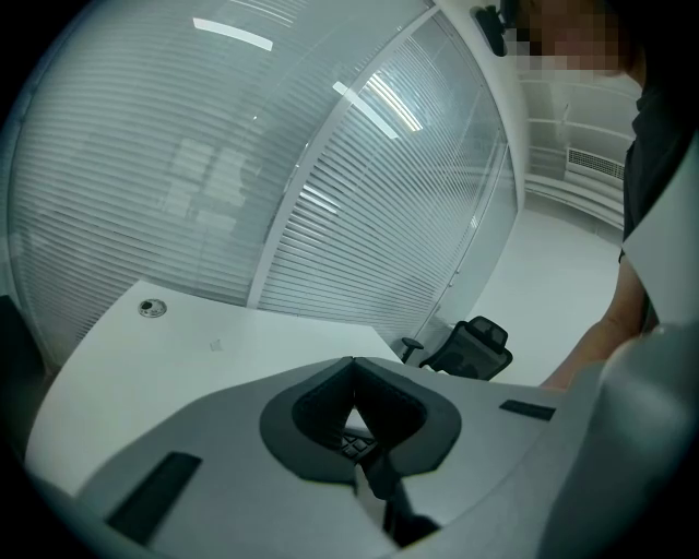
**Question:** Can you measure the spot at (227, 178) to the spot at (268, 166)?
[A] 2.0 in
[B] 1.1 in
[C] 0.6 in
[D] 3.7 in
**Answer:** D

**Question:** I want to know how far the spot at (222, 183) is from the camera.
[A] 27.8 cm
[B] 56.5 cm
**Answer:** A

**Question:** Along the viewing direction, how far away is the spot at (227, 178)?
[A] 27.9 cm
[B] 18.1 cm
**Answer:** A

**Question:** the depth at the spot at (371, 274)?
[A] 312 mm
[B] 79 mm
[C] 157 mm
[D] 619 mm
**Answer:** D

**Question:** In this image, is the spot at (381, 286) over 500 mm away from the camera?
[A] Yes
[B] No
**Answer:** A

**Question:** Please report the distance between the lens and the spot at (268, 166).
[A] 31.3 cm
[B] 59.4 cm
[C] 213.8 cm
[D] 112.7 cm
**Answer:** A

